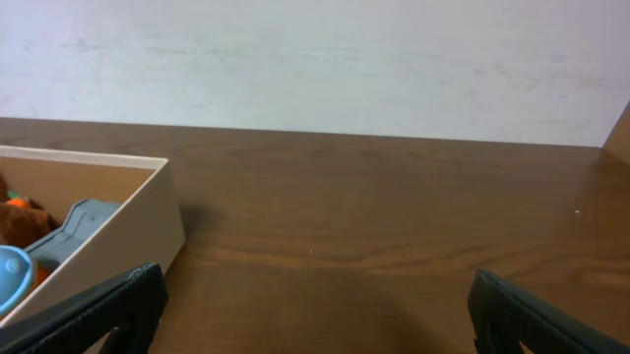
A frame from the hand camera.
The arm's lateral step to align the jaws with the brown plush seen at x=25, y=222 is 0.26 meters to the left.
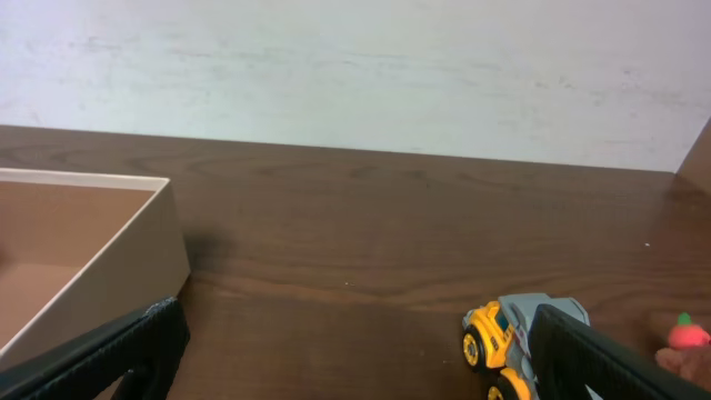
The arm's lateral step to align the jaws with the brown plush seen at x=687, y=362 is 0.21 meters to the right.
